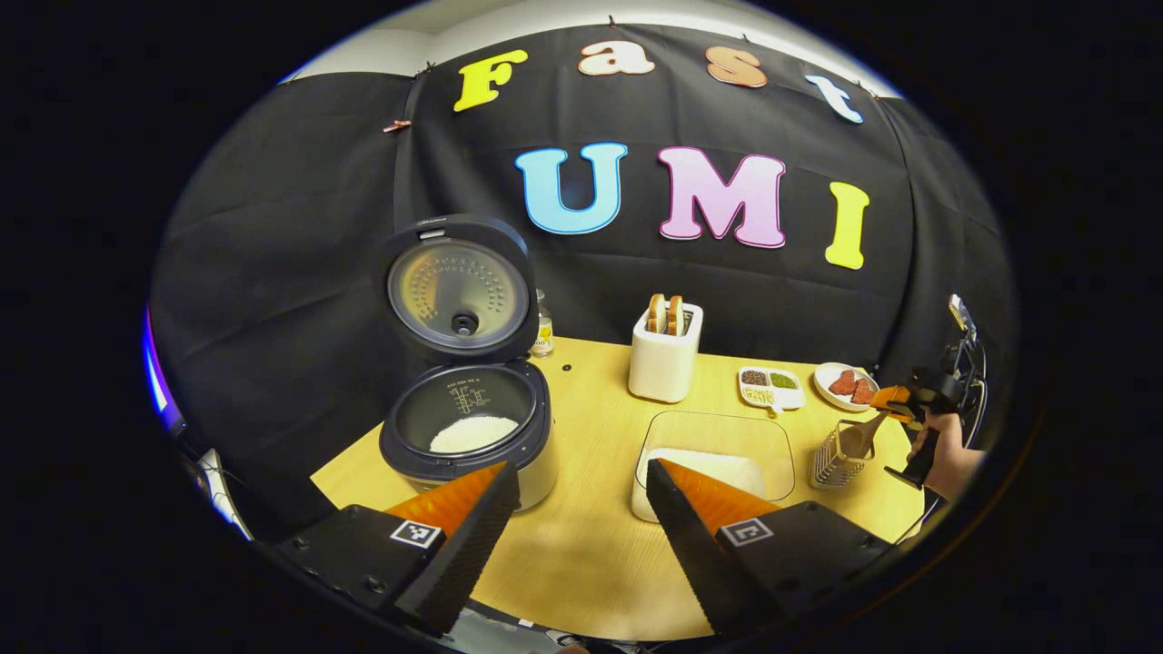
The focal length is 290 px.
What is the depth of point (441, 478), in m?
0.244
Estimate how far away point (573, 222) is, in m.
0.766
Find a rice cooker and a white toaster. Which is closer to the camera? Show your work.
Rice cooker: at (468, 427), depth ≈ 43.6 cm
White toaster: at (665, 354), depth ≈ 51.1 cm
Comparison: 43.6 < 51.1
Answer: rice cooker
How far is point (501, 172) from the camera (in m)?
0.755
